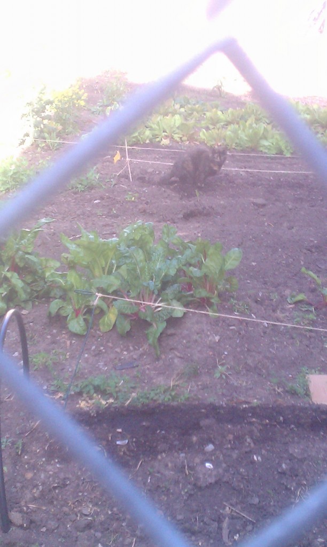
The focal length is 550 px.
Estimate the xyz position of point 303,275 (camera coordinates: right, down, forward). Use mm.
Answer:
(819, 14, 3209)

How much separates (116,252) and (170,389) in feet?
2.61

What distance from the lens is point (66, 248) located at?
3398 millimetres

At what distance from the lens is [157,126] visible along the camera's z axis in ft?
18.5

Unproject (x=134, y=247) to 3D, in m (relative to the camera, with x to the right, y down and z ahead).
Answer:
(-0.15, -0.13, 2.80)

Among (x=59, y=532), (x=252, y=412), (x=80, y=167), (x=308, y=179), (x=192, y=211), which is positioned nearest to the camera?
(x=80, y=167)

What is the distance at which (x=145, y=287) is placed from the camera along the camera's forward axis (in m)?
2.64

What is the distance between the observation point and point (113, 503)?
1844 mm

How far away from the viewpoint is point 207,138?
17.7 ft

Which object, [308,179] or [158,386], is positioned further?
[308,179]

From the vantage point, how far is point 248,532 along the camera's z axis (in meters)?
1.78

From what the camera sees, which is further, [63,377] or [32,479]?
[63,377]

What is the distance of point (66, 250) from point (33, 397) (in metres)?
2.20

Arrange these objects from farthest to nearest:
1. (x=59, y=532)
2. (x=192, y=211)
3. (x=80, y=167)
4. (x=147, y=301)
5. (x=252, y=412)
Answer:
1. (x=192, y=211)
2. (x=147, y=301)
3. (x=252, y=412)
4. (x=59, y=532)
5. (x=80, y=167)

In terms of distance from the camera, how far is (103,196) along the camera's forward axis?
432 centimetres

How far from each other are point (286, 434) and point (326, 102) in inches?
250

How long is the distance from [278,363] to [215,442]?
1.77 ft

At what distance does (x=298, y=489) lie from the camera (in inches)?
75.6

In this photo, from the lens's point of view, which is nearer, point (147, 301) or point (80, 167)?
point (80, 167)

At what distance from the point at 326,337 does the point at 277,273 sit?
653 millimetres

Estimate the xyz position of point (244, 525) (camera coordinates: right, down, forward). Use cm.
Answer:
(27, 83, 180)

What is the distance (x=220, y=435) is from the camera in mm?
2125

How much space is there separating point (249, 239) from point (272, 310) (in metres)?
0.87
